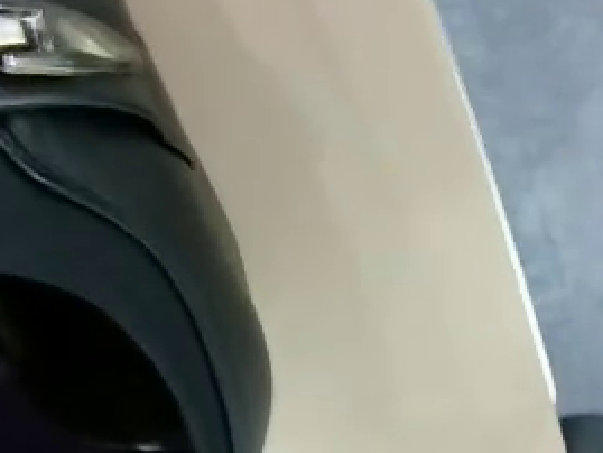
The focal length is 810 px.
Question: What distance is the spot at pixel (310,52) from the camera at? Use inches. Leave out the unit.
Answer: 7.7

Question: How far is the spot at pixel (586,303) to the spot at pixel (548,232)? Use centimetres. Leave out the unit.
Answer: 21.0

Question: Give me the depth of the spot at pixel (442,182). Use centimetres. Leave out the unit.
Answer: 22.4

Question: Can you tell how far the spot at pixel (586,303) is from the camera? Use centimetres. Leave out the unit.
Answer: 148.8

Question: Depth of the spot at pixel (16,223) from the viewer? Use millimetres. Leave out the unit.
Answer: 113

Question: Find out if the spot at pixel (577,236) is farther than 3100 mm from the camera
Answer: no

